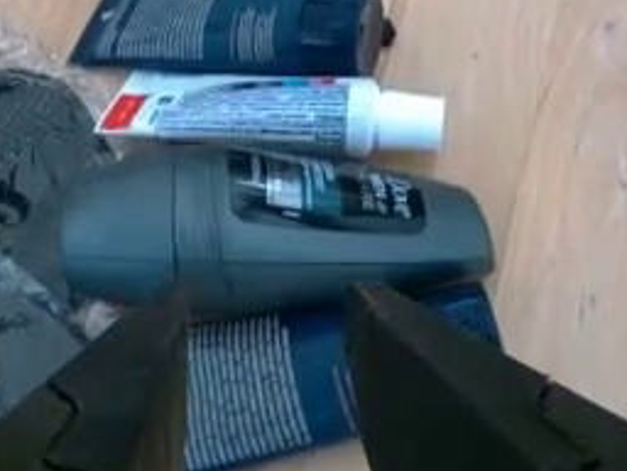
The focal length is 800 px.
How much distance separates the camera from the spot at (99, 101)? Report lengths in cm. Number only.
25.3

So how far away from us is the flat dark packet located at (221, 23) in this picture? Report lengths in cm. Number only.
24.4

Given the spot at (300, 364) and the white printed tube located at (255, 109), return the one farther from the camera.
white printed tube located at (255, 109)

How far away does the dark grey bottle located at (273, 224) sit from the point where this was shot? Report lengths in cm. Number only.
19.4

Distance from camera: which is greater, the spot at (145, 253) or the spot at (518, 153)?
spot at (518, 153)

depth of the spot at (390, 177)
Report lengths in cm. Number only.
21.5

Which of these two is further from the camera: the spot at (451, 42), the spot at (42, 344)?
spot at (451, 42)

